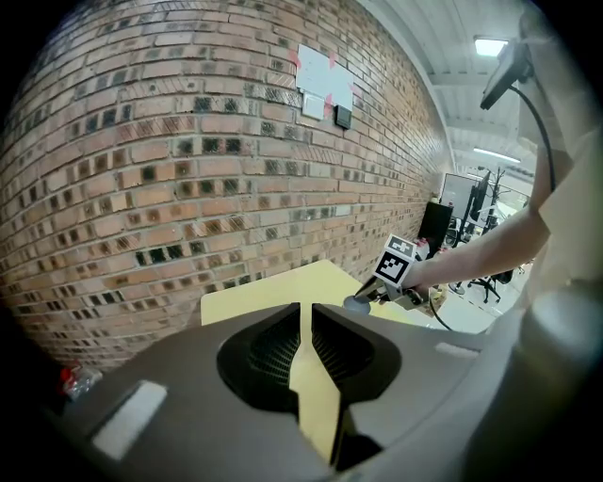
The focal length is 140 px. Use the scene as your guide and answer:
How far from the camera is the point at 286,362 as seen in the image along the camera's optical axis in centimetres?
8.3

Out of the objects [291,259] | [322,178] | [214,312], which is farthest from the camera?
[291,259]

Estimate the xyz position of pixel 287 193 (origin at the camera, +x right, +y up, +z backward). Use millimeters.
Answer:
(-54, 156, -506)

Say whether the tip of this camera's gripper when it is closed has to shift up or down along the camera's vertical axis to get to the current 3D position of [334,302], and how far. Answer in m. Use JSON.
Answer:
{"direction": "down", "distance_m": 0.189}

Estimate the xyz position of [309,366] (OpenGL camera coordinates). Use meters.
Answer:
(0.017, -0.324, -0.280)

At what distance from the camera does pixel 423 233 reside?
1869mm

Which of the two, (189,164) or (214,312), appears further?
(214,312)

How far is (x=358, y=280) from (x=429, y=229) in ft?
5.552

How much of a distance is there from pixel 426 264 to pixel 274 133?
0.544 metres

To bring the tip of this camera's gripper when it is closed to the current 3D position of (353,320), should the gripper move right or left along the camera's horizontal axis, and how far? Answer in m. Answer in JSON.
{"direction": "right", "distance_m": 0.023}

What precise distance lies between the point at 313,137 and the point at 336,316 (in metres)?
0.572

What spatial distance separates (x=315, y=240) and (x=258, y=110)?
55.9 centimetres

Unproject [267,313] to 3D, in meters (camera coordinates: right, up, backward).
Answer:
(-0.024, -0.053, -0.089)

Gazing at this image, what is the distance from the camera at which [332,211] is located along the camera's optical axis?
66.7 centimetres

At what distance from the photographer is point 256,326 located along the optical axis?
0.232 ft

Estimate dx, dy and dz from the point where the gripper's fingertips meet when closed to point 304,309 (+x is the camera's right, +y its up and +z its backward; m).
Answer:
(-0.001, -0.195, -0.342)

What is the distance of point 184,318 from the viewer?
43.1cm

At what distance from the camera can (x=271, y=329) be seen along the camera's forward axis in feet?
0.237

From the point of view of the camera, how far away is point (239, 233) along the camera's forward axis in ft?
1.520

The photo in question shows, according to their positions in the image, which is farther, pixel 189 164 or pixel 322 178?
pixel 322 178

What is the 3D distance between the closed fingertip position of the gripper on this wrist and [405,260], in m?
0.222

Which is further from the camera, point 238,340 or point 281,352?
point 281,352

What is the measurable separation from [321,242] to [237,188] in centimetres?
45.6

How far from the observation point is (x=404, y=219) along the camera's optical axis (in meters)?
1.324

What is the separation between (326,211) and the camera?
64.5 centimetres

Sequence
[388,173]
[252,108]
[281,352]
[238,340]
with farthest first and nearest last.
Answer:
1. [388,173]
2. [252,108]
3. [281,352]
4. [238,340]

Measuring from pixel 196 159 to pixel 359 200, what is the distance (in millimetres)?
755
